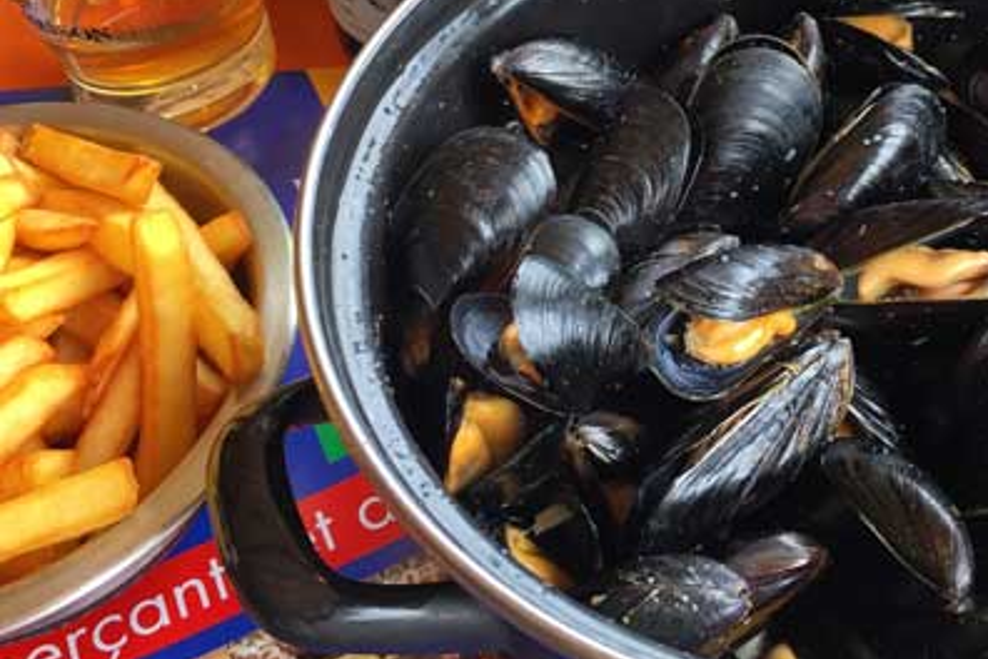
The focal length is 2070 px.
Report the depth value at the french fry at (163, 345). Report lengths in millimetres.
441 mm
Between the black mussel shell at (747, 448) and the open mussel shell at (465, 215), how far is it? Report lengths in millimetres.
76 mm
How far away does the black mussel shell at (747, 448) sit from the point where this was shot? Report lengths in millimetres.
388 mm
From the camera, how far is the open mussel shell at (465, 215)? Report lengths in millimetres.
420 mm
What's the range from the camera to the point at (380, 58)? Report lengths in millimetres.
420 mm
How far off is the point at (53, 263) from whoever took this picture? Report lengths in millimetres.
468 mm
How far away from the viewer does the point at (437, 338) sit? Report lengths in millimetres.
411 mm
